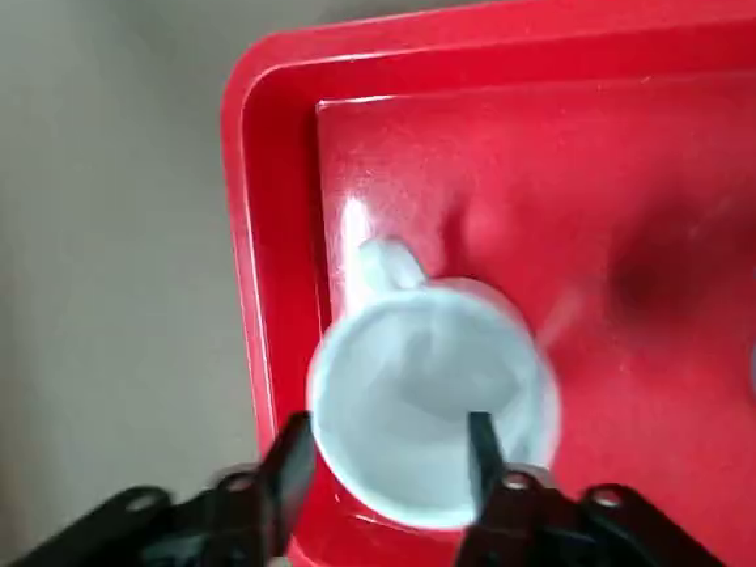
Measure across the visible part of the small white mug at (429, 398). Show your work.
Real size ≈ 8.7 cm
Endpoints: (366, 506), (488, 298)
Size in the image = √((488 - 366)² + (506 - 298)²) = 241 px
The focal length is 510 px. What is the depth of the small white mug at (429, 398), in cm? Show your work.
Distance = focal length · real size / size in the image = 510 · 8.7 / 241 = 18.4 cm
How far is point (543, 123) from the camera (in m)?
0.194
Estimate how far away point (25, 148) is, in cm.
32.1
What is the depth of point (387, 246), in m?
0.217
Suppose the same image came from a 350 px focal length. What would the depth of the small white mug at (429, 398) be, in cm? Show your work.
Distance = focal length · real size / size in the image = 350 · 8.7 / 241 = 12.6 cm
